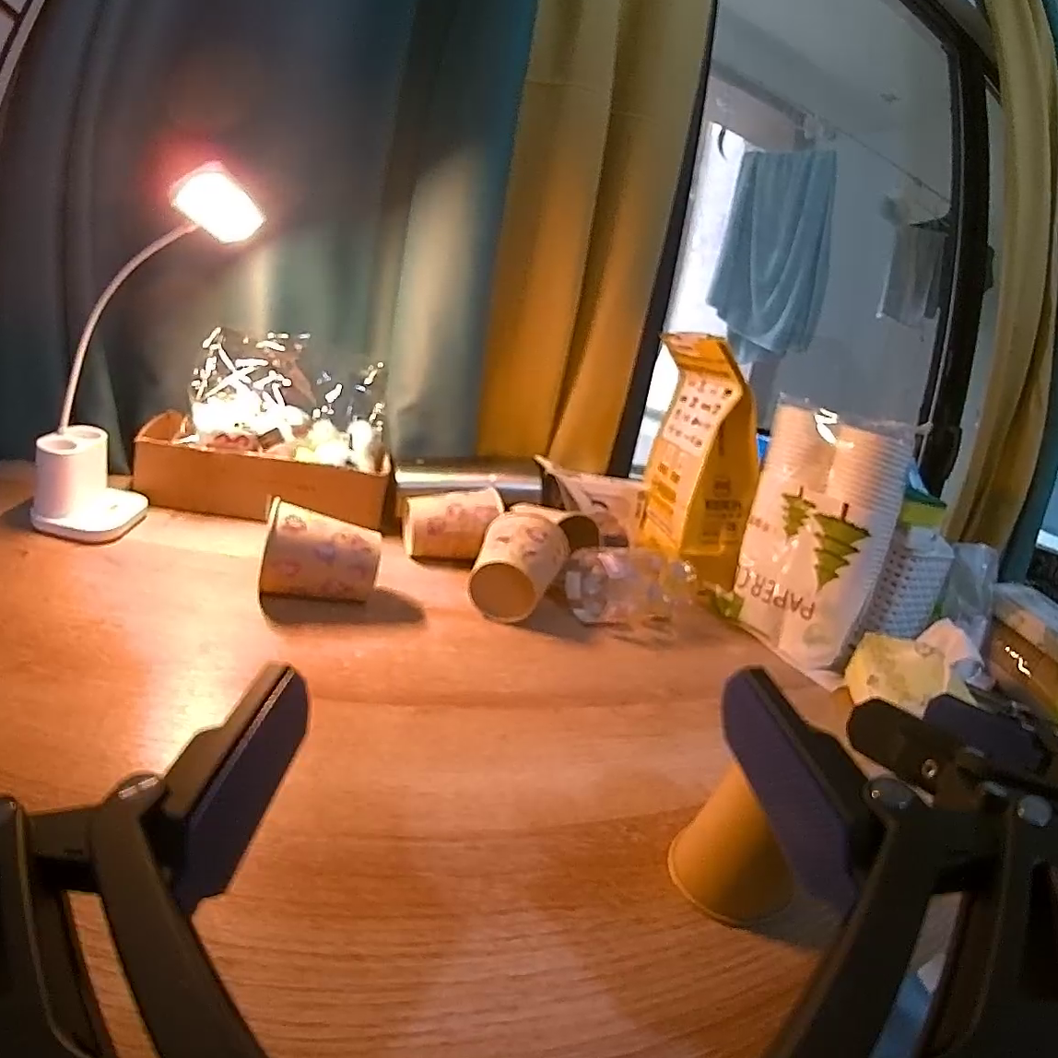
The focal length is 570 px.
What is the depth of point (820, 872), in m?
0.07
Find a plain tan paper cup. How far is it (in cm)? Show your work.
Position in the image: (317, 556)
Edge pixels: (315, 597), (326, 515)
Size in pixels = √((326 - 315)² + (597 - 515)²) = 83 px
True size ≈ 5.9 cm
Depth = focal length × true size / size in pixels = 570 × 5.9 / 83 = 40.5 cm
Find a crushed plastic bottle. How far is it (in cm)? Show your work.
Position in the image: (614, 585)
Edge pixels: (628, 548), (628, 624)
Size in pixels = 624 - 548 = 76 px
True size ≈ 6.4 cm
Depth = focal length × true size / size in pixels = 570 × 6.4 / 76 = 48.0 cm
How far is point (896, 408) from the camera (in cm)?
181.3
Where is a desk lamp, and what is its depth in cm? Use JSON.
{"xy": [76, 502], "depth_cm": 38.4}
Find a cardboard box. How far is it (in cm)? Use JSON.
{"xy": [189, 477], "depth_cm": 47.4}
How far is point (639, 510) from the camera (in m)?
0.66
